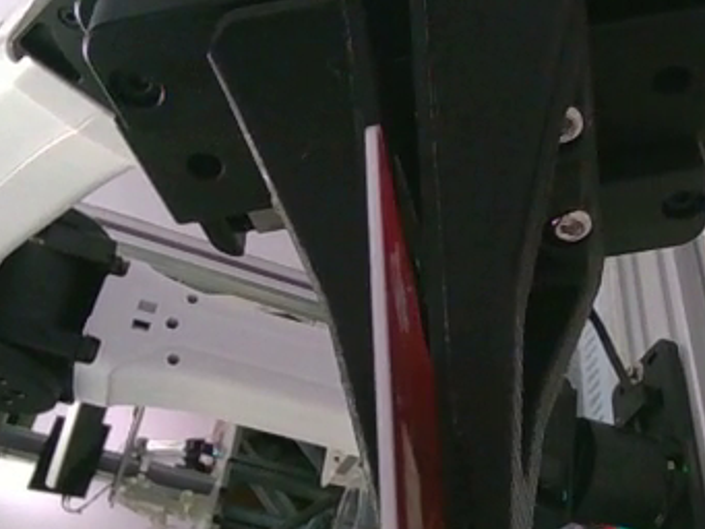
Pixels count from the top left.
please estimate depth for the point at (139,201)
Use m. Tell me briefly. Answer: Measured from the camera, the point at (139,201) is 0.755m away.
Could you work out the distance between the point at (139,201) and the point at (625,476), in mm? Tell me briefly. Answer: The point at (139,201) and the point at (625,476) are 457mm apart.
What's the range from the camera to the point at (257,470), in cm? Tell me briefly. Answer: The z-distance from the camera to the point at (257,470) is 362.3cm.
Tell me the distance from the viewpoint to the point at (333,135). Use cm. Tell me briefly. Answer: The range from the camera to the point at (333,135) is 11.3cm.
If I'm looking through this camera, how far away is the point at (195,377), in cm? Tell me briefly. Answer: The point at (195,377) has a depth from the camera of 43.3cm.
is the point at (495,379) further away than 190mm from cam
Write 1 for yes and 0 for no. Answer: 0
